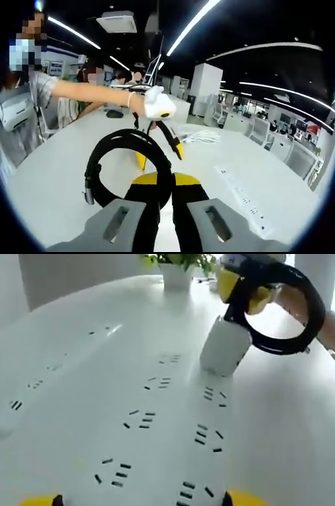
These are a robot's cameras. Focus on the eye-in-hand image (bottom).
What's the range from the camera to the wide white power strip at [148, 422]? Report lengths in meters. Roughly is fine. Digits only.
0.12
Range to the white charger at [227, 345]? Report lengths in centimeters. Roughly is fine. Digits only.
17
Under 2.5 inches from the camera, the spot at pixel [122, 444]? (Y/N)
N
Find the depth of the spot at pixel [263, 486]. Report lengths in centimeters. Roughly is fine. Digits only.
12
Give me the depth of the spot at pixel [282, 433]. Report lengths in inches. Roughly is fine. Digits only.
6
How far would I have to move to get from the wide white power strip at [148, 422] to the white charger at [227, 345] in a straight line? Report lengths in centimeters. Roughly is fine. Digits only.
10
